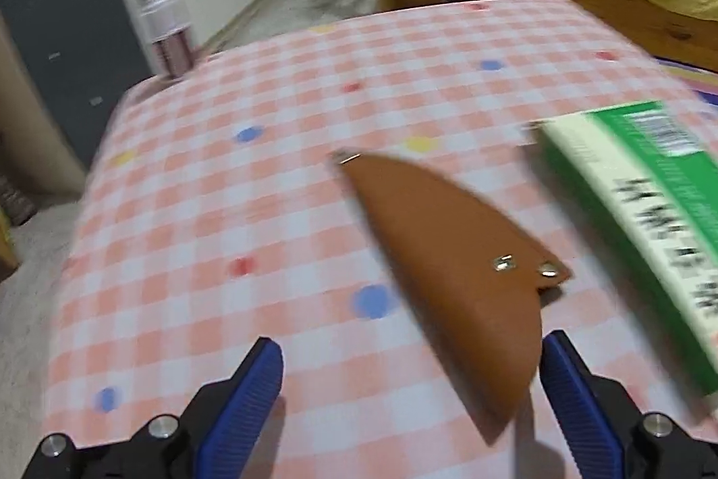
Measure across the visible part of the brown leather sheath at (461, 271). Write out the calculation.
Actual size ≈ 5.3 cm
Endpoints: (408, 302), (530, 233)
Size in pixels = √((530 - 408)² + (302 - 233)²) = 140 px
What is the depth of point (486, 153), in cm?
20.3
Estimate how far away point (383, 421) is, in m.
0.126
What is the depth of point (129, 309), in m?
0.157
